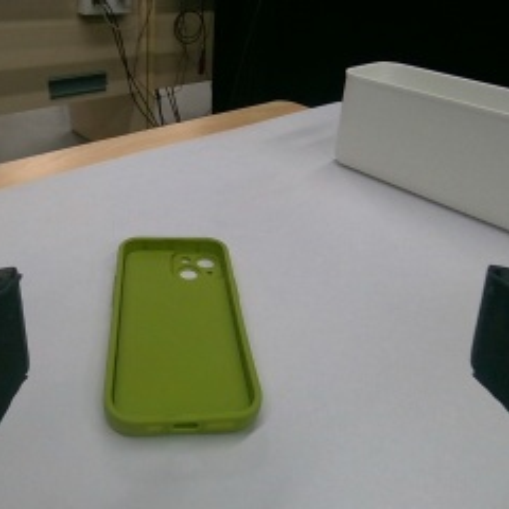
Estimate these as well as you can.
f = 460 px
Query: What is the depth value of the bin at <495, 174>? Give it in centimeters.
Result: around 38.0 centimeters
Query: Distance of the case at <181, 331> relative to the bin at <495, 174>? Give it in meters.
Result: around 0.301 meters
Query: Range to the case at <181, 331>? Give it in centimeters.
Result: around 26.7 centimeters
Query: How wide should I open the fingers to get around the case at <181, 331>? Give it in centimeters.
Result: around 7.5 centimeters
